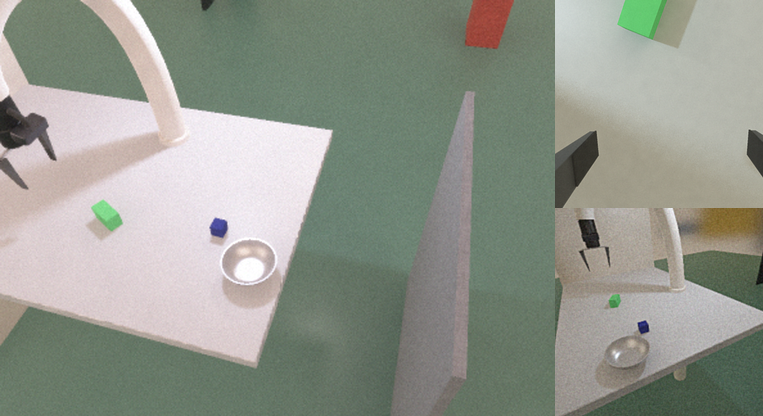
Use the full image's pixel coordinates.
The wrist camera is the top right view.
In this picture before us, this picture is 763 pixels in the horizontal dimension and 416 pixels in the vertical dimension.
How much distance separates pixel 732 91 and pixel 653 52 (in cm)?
11.0

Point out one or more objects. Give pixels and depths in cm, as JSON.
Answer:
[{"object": "block", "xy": [642, 16], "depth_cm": 23.5}]

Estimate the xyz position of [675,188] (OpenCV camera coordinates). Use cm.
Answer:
(2.4, 11.9, 31.7)

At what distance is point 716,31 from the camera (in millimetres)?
269

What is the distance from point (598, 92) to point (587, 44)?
0.202 feet

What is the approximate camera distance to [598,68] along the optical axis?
0.952ft

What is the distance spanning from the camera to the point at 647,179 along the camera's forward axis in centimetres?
31.7

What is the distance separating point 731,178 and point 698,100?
0.12 metres

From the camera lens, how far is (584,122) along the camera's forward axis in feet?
1.01

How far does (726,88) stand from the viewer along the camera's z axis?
0.28m

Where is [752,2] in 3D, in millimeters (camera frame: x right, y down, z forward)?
(109, -118, 259)

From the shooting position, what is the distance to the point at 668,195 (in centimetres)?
32.0

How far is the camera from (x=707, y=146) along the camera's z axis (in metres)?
0.30

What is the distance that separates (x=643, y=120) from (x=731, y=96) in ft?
0.39

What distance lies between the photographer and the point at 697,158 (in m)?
0.30
